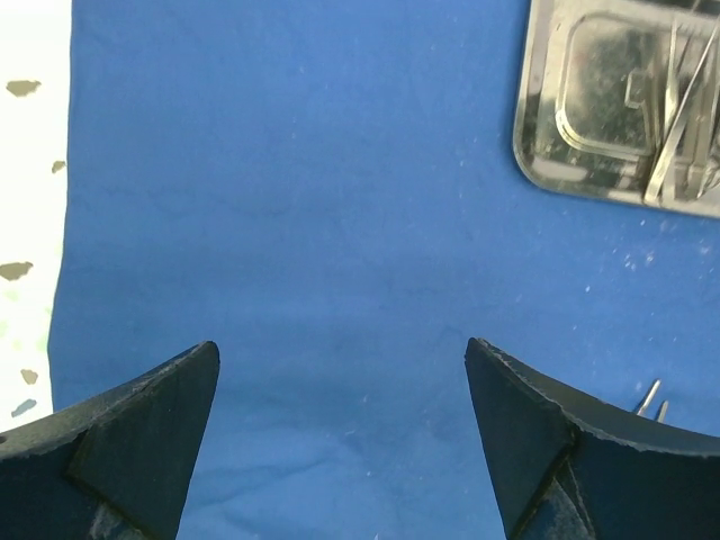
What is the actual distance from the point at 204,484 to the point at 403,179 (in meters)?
0.24

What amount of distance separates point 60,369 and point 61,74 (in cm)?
17.5

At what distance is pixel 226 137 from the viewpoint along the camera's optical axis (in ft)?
0.88

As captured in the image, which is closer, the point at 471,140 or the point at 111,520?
the point at 111,520

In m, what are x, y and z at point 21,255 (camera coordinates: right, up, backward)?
(-0.206, 0.011, -0.258)

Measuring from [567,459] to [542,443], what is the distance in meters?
0.01

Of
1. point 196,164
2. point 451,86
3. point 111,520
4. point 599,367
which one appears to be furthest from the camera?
point 599,367

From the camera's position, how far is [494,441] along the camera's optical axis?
0.12 meters

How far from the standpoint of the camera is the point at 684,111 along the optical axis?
316 mm

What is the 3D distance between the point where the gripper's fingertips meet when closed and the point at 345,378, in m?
0.15

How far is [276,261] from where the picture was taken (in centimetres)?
27.6

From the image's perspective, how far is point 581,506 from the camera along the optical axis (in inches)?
2.85

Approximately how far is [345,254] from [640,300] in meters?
0.22

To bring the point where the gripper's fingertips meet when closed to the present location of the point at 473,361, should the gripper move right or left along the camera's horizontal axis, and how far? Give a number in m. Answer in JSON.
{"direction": "right", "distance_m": 0.042}

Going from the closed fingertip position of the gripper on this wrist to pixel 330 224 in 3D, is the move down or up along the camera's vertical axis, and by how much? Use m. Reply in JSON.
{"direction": "up", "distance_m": 0.056}

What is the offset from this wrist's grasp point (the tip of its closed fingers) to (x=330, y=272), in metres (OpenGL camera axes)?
(-0.016, 0.025, -0.134)

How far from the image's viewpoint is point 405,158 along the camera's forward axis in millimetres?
285

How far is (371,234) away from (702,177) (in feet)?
0.83

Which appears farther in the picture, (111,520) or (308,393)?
(308,393)

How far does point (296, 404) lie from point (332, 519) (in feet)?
0.28

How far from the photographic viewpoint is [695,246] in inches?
12.78

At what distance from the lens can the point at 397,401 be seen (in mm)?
294

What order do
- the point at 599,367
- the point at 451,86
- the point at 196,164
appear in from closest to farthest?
the point at 196,164 < the point at 451,86 < the point at 599,367

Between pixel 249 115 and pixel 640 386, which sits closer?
pixel 249 115

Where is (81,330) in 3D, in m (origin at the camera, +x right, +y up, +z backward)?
(-0.174, -0.034, -0.264)

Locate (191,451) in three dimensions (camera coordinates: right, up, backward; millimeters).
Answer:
(-50, -50, -123)

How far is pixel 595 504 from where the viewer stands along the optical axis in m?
0.07
